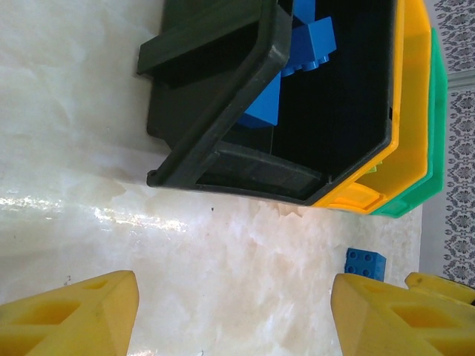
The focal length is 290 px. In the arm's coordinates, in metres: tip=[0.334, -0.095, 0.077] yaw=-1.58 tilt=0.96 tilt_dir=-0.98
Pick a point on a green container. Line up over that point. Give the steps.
Green container: at (434, 185)
Where the gripper would land: (131, 256)
Gap right in the image ≈ 0.347 m
Gap up in the image ≈ 0.038 m
Image right, in the arm's axes = (cos(yaw), sin(yaw)) = (cos(-1.58), sin(-1.58)) = (-0.009, -1.000)
Image up, in the arm's axes = (-sin(yaw), cos(yaw)) = (1.000, -0.009)
Move = gap right × image right + gap up × image up = 0.347 × (-0.009, -1.000) + 0.038 × (1.000, -0.009) = (0.035, -0.347) m
New position = tip + move = (0.334, -0.095) + (0.035, -0.347) = (0.369, -0.442) m
Length of the move = √(0.035² + (-0.347)²) = 0.349 m
Lined up before moving (within 0.02 m)? 0.349 ≥ 0.02, so no
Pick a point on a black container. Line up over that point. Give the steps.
Black container: at (213, 61)
Where the gripper would land: (131, 256)
Gap right in the image ≈ 0.003 m
Gap up in the image ≈ 0.079 m
Image right, in the arm's axes = (cos(yaw), sin(yaw)) = (cos(-1.58), sin(-1.58)) = (-0.009, -1.000)
Image up, in the arm's axes = (-sin(yaw), cos(yaw)) = (1.000, -0.009)
Move = gap right × image right + gap up × image up = 0.003 × (-0.009, -1.000) + 0.079 × (1.000, -0.009) = (0.079, -0.004) m
New position = tip + move = (0.334, -0.095) + (0.079, -0.004) = (0.413, -0.099) m
Length of the move = √(0.079² + (-0.004)²) = 0.079 m
Lined up before moving (within 0.02 m)? 0.079 ≥ 0.02, so no
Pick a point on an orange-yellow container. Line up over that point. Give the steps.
Orange-yellow container: at (403, 167)
Where the gripper would land: (131, 256)
Gap right in the image ≈ 0.226 m
Gap up in the image ≈ 0.052 m
Image right, in the arm's axes = (cos(yaw), sin(yaw)) = (cos(-1.58), sin(-1.58)) = (-0.009, -1.000)
Image up, in the arm's axes = (-sin(yaw), cos(yaw)) = (1.000, -0.009)
Move = gap right × image right + gap up × image up = 0.226 × (-0.009, -1.000) + 0.052 × (1.000, -0.009) = (0.050, -0.226) m
New position = tip + move = (0.334, -0.095) + (0.050, -0.226) = (0.384, -0.321) m
Length of the move = √(0.050² + (-0.226)²) = 0.231 m
Lined up before moving (within 0.02 m)? 0.231 ≥ 0.02, so no
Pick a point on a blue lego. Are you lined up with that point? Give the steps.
Blue lego: at (367, 263)
Where the gripper would land: (131, 256)
Gap right in the image ≈ 0.270 m
Gap up in the image ≈ -0.050 m
Image right, in the arm's axes = (cos(yaw), sin(yaw)) = (cos(-1.58), sin(-1.58)) = (-0.009, -1.000)
Image up, in the arm's axes = (-sin(yaw), cos(yaw)) = (1.000, -0.009)
Move = gap right × image right + gap up × image up = 0.270 × (-0.009, -1.000) + (-0.050) × (1.000, -0.009) = (-0.052, -0.270) m
New position = tip + move = (0.334, -0.095) + (-0.052, -0.270) = (0.282, -0.365) m
Length of the move = √((-0.052)² + (-0.270)²) = 0.275 m
Lined up (within 0.02 m)? 0.275 ≥ 0.02, so no
